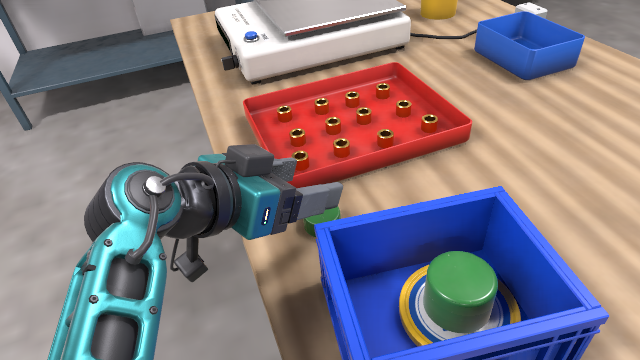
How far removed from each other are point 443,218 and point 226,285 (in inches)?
48.70

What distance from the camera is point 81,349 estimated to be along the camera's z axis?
258mm

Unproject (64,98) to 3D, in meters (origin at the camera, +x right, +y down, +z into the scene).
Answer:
(-1.607, -0.513, 2.766)

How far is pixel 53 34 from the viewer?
2876mm

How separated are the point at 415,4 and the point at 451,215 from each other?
0.860m

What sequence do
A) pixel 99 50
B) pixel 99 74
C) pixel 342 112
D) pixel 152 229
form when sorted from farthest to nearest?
pixel 99 50, pixel 99 74, pixel 342 112, pixel 152 229

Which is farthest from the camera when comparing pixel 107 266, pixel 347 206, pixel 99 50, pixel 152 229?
pixel 99 50

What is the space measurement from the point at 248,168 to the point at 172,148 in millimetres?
1963

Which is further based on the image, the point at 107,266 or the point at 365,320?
the point at 365,320

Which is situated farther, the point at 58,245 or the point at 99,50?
the point at 99,50

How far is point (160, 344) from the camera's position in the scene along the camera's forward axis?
4.573 feet

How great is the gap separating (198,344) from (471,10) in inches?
48.79

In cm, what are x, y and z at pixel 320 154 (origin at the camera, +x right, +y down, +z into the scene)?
(0.1, -3.9, 66.8)

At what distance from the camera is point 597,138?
2.139 ft

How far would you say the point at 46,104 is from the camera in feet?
8.929

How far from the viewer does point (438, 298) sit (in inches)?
15.75

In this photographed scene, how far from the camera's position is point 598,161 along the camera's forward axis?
2.007 feet

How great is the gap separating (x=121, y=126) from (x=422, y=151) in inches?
87.18

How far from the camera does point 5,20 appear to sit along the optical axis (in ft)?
8.714

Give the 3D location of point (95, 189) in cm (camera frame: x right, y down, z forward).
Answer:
(-103.6, 4.4, 203.0)

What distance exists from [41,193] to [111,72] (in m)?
0.806

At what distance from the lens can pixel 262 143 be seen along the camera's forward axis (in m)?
0.655

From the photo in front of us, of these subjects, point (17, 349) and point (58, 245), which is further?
point (58, 245)
